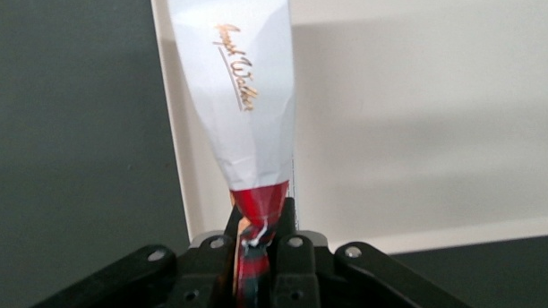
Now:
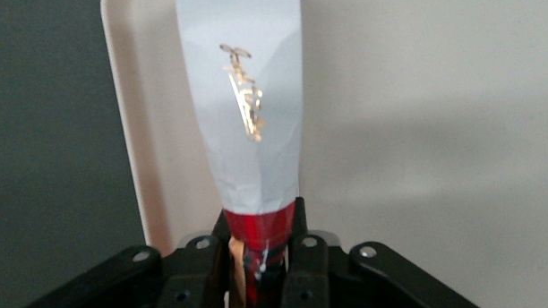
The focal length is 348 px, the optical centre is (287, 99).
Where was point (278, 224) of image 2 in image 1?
moved
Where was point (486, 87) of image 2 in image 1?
[426, 48]
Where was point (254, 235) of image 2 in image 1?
moved
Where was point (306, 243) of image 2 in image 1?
on the gripper
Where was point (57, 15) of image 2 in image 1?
out of view
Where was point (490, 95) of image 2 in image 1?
[428, 54]
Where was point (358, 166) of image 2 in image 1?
[330, 99]
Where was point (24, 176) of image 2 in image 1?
[95, 91]
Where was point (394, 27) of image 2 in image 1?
[362, 0]
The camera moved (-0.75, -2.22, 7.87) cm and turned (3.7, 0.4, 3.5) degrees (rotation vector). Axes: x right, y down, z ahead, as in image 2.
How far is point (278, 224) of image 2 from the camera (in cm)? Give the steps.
Same point in image 1: it moved, so can't triangulate
Depth ≈ 10.6 cm
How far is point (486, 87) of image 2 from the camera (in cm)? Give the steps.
Same point in image 1: (426, 48)
Lens distortion: small
With the camera's turn undone = (426, 48) rotated by (-3.7, -0.4, -3.5) degrees = (419, 63)
Shift in x = 419 - 486 = -67 px
Pixels from centre = 419 - 287 = 132 px
Depth = (focal length × move right - pixels from centre × move ahead) / shift = (348 × (-0.75) - 132 × 7.87) / (-67) = (-261 - 1038.84) / (-67) = -1299.84 / (-67) = 19.4 cm
